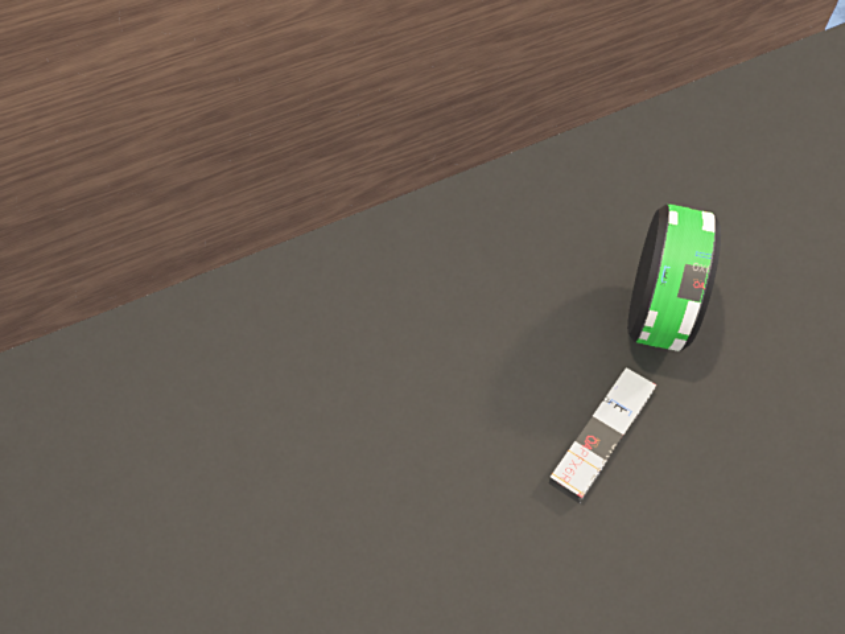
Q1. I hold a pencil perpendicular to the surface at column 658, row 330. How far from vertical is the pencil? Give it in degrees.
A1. 88

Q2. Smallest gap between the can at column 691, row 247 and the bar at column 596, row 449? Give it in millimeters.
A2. 17

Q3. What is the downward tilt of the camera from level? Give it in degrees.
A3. 56

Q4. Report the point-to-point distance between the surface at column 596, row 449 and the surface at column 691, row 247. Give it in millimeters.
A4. 125

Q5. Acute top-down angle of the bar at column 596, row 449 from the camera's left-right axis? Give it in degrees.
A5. 53

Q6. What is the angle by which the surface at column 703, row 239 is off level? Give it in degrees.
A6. 4

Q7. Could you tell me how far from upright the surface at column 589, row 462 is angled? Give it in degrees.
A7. 90

